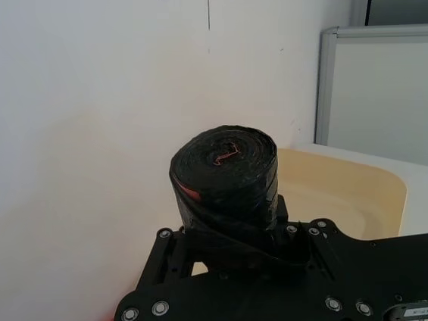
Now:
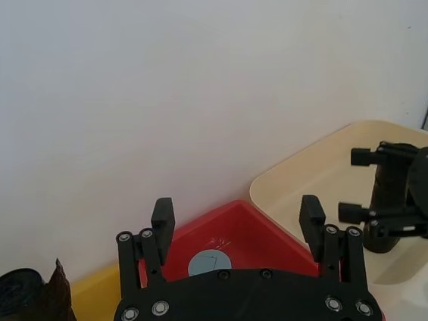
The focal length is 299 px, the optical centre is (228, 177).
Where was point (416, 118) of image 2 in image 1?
[307, 131]
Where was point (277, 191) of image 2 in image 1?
hidden
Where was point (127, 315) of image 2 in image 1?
on the gripper
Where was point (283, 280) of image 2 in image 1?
on the gripper
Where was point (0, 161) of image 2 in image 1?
out of view
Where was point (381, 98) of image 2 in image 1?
[273, 121]
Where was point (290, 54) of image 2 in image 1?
[160, 96]
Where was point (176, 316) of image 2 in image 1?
on the gripper
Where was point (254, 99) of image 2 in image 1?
[124, 161]
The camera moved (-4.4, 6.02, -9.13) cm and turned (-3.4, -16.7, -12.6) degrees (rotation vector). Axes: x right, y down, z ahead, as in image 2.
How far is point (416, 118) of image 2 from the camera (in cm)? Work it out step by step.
Same point in image 1: (307, 131)
Lens distortion: small
With the camera's turn undone = (307, 131) rotated by (3.4, 16.7, 12.6) degrees = (424, 137)
Parallax in y = 137 - 118 = 19 px
Pixels from centre = 137 - 177 = -40 px
Depth = (focal length * move down - pixels from centre * move ahead) / parallax = (299 * 6.02 - (-40) * (-9.13)) / 19 = (1799.98 - 365.2) / 19 = 1434.78 / 19 = 75.5 cm
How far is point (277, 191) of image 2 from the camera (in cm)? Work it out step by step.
Same point in image 1: hidden, so can't triangulate
Depth by eye: about 52.8 cm
